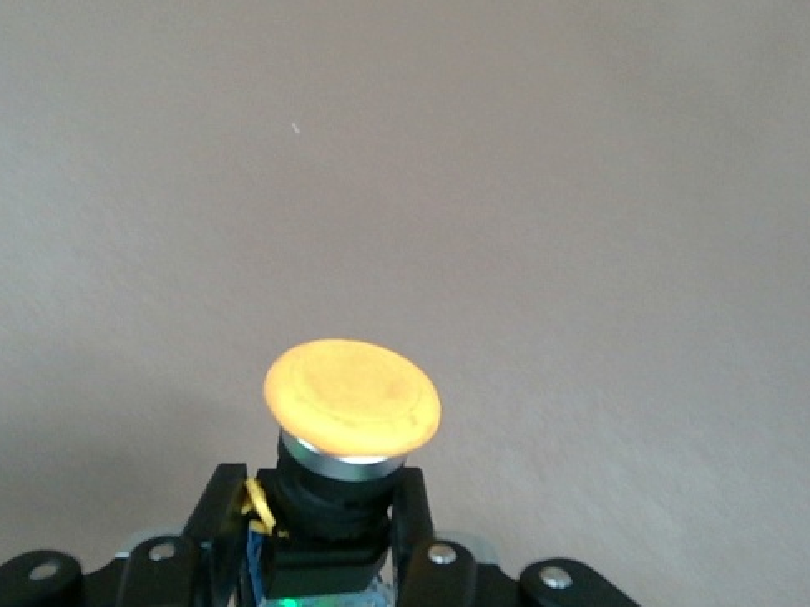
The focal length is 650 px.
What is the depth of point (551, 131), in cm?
36.7
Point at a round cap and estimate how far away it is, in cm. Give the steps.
Location: (351, 398)
Edge pixels: (266, 398), (439, 398)
Size in pixels = 439 - 266 = 173 px
True size ≈ 3.7 cm
Depth = focal length · true size / size in pixels = 650 · 3.7 / 173 = 13.9 cm
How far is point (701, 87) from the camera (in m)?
0.383
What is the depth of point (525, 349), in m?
0.336
